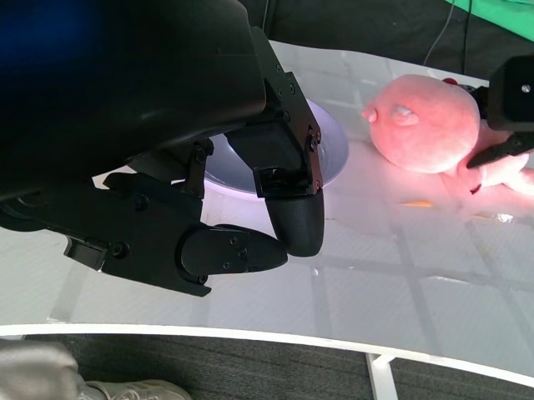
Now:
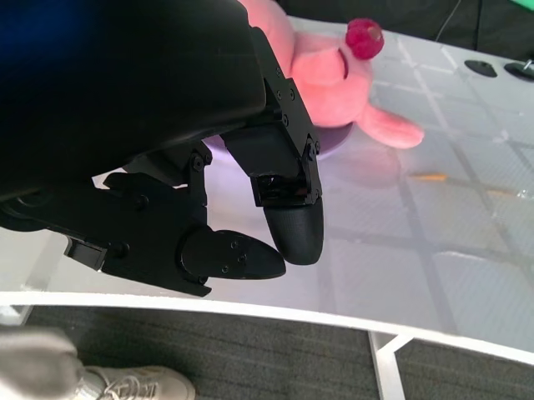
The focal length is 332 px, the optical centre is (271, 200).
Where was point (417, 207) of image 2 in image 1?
[406, 233]
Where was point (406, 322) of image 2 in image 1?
[395, 344]
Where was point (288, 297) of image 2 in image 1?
[288, 323]
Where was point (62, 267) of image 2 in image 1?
[82, 300]
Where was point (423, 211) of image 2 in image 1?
[411, 237]
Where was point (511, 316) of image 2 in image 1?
[490, 337]
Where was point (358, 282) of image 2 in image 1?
[351, 307]
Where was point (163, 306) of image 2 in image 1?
[174, 334]
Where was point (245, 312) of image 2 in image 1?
[249, 338]
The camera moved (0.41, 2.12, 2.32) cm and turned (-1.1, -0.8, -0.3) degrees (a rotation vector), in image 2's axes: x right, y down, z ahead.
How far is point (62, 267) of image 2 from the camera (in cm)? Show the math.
Same point in image 1: (82, 300)
Lens distortion: small
With the camera's turn undone = (82, 300) rotated by (1.1, 0.8, 0.3) degrees = (89, 291)
Disparity in x = 89 - 62 = 27 px
Pixels from centre = 89 - 271 = -182 px
Depth = (focal length * move right - pixels from centre * move ahead) / disparity = (332 * 0.41 - (-182) * 2.32) / 27 = (136.12 - (-422.24)) / 27 = 558.36 / 27 = 20.7 cm
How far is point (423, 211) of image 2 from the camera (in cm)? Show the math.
Same point in image 1: (411, 237)
Lens distortion: small
With the camera's turn undone = (411, 237) rotated by (1.1, 0.8, 0.3) degrees = (416, 232)
Disparity in y = 232 - 211 = 21 px
Pixels from centre = 232 - 200 = 32 px
Depth = (focal length * move down - pixels from centre * move ahead) / disparity = (332 * 2.12 - 32 * 2.32) / 21 = (703.84 - 74.24) / 21 = 629.6 / 21 = 30.0 cm
